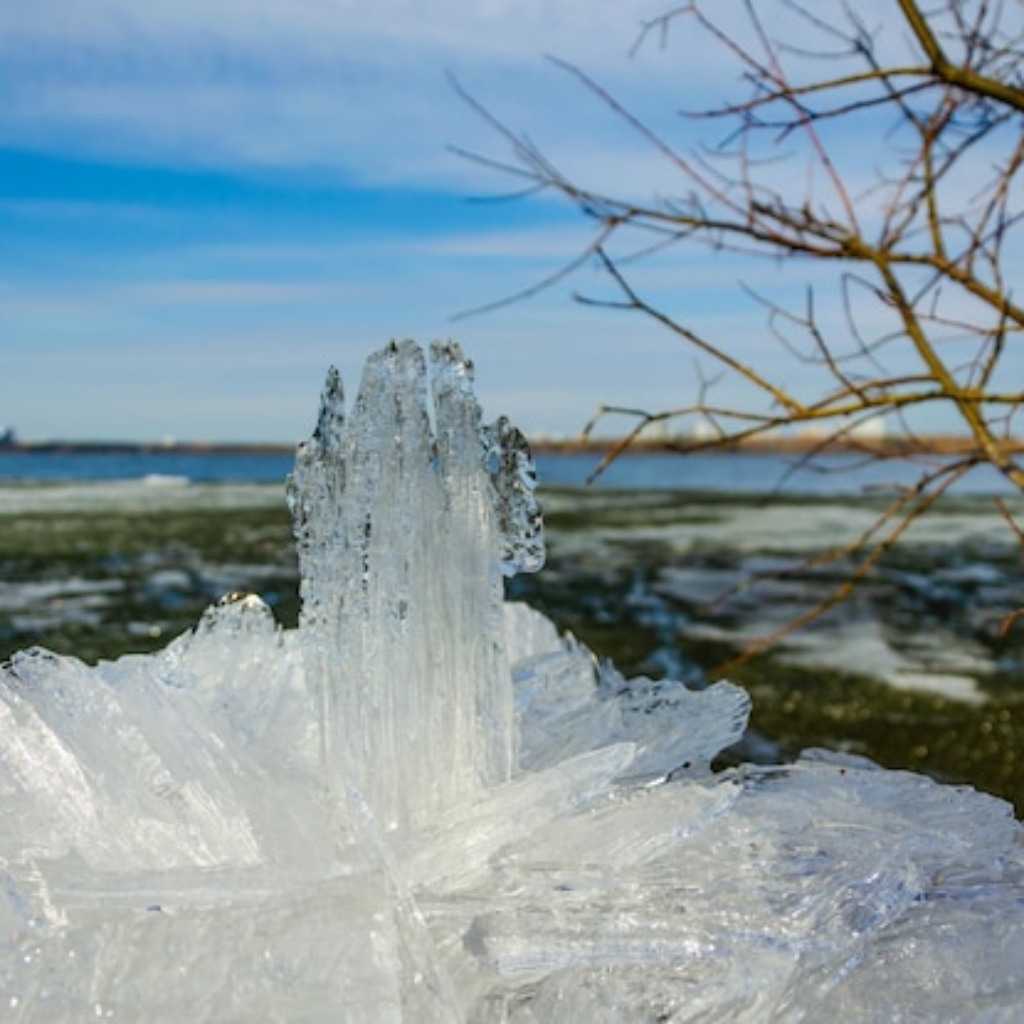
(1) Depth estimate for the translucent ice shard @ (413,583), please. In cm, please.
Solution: 66.8 cm from the camera.
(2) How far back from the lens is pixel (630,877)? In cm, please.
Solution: Maybe 62.3 cm.
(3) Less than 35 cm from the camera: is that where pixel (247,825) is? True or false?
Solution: false
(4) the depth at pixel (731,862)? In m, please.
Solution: 0.642 m or so.
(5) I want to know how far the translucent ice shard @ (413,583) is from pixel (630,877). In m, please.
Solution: That's roughly 0.141 m.
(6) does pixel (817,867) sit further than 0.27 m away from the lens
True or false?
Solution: true
